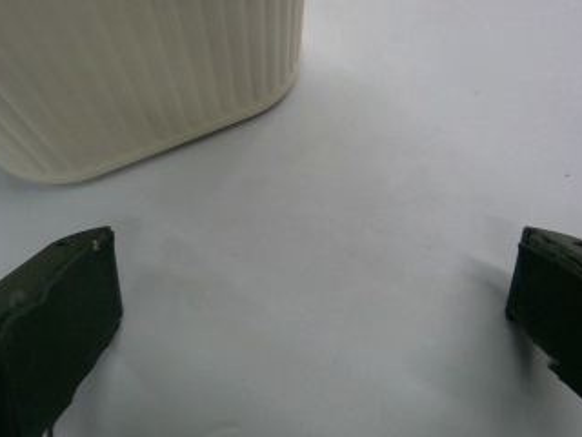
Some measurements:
Measured from the camera, pixel (x=395, y=275) is 10.1 centimeters away.
The depth of pixel (x=317, y=357) is 9.2 centimeters.
Between pixel (x=562, y=40) and pixel (x=59, y=246), the more distant from the lens is pixel (x=562, y=40).
The distance separating pixel (x=317, y=357) and pixel (x=120, y=275) is roughly 5.3 centimeters.
Seen from the camera, pixel (x=120, y=275) lies at a depth of 9.8 centimeters.
Looking through the camera, pixel (x=581, y=248) is about 7.3 centimeters away.
Measured from the camera, pixel (x=173, y=408) is 8.6 centimeters away.
